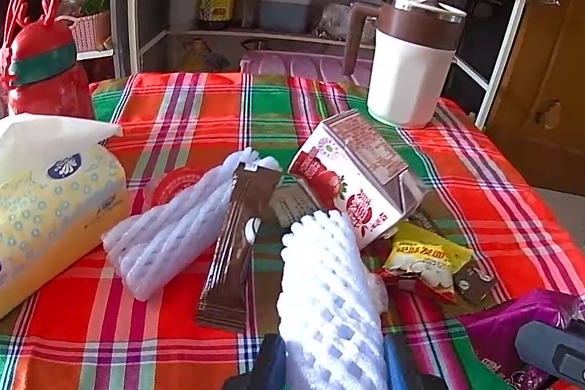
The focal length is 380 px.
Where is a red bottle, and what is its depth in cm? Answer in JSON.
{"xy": [43, 69], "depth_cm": 20.1}
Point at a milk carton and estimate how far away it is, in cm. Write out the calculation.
Pixel: (362, 180)
Endpoints: (313, 129), (399, 221)
Size in the image = √((399 − 313)² + (221 − 129)²) = 126 px
True size ≈ 7.1 cm
Distance = focal length × true size / size in the image = 380 × 7.1 / 126 = 21.4 cm
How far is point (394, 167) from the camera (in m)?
0.216
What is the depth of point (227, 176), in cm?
20.7
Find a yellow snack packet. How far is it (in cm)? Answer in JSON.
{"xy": [427, 257], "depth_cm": 21.1}
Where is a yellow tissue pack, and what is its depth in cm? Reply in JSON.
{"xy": [24, 217], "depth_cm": 15.1}
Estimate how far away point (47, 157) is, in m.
0.171
